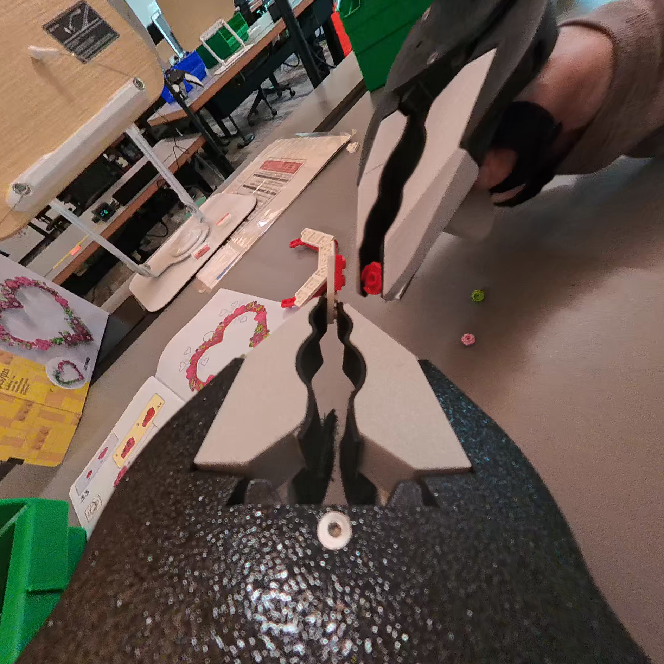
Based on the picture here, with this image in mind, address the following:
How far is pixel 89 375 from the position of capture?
0.368 meters

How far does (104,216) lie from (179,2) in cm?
98.8

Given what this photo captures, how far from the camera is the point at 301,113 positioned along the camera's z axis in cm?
54.5

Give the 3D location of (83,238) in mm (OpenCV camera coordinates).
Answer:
(-1171, -439, 1336)

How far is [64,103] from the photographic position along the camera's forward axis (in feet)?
1.019

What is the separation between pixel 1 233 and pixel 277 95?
15.526 feet

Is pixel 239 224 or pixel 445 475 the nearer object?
pixel 445 475

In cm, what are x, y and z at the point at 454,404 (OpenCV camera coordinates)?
(3.4, 2.0, 7.9)

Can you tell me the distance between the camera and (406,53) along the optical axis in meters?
0.156

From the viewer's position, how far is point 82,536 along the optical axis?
0.227 metres

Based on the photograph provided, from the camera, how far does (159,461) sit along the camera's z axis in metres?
0.064

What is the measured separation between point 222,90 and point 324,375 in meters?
1.791

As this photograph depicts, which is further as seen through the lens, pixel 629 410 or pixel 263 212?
pixel 263 212

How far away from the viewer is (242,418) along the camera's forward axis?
0.074 meters

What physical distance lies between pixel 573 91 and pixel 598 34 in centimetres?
2.6

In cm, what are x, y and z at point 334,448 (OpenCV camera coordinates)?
(0.2, 7.4, 18.0)

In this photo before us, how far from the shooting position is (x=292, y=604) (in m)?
0.041

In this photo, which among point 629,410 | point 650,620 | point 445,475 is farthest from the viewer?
point 629,410

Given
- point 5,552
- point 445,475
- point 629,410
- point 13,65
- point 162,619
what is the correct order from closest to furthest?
point 162,619 → point 445,475 → point 629,410 → point 5,552 → point 13,65

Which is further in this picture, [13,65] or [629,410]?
[13,65]

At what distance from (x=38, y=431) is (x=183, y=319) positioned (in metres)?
0.179

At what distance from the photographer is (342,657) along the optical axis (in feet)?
0.122

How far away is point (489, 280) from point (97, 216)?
66.75 inches
